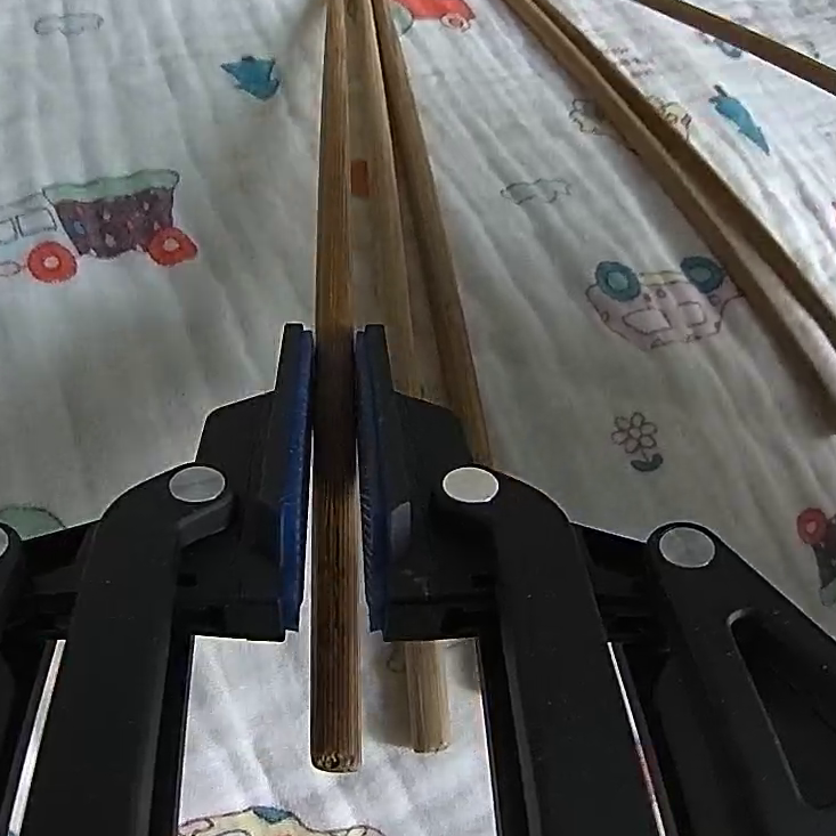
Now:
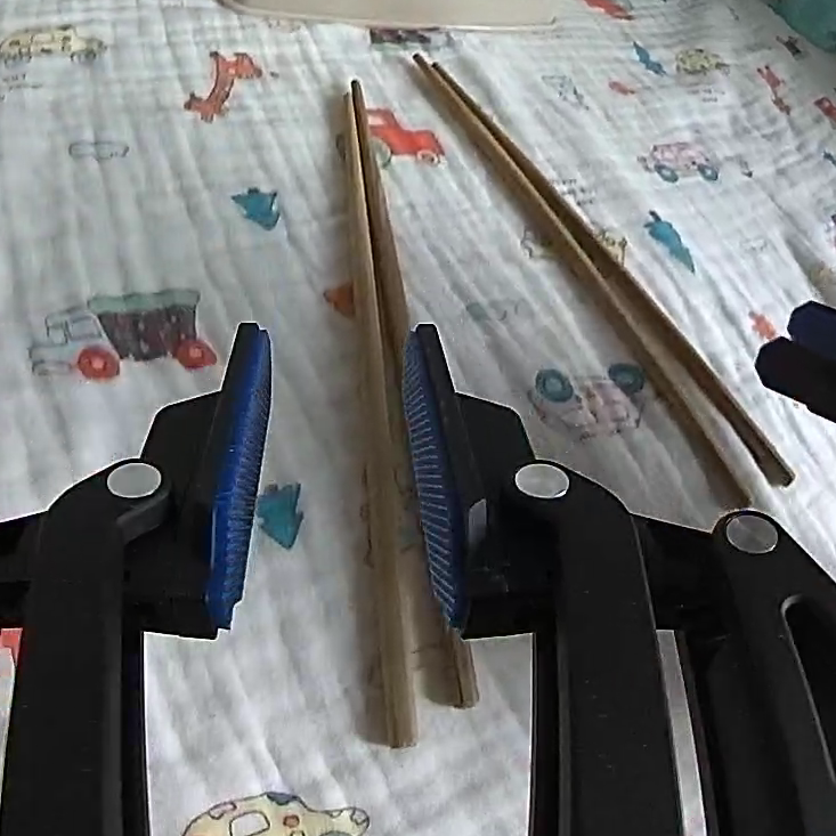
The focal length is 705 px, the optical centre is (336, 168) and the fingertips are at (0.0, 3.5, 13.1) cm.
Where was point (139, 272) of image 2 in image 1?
[107, 153]
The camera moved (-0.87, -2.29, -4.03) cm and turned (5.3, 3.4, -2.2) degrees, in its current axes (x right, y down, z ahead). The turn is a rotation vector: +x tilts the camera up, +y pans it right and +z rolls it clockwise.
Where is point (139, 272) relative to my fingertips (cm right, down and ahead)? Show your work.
In image 1: (107, 153)
Lens distortion: small
Corrected for the turn = (107, 153) rotated by (-5.3, -3.4, 2.2) degrees = (59, 209)
Shift in x = 59 − 139 = -80 px
Pixels from centre = 59 − 336 = -277 px
Depth = (focal length × move right − pixels from centre × move ahead) / shift = (705 × (-0.87) − (-277) × (-4.03)) / (-80) = (-613.35 − 1116.31) / (-80) = -1729.66 / (-80) = 21.6 cm
Right of the camera ≈ -6.2 cm
Down from the camera ≈ 3.3 cm
Offset = (right, down, depth) − fingertips = (-6.2, 3.3, 21.6) − (0.0, 3.5, 13.1) = (-6.2, -0.2, 8.5) cm
Between the fingers? no
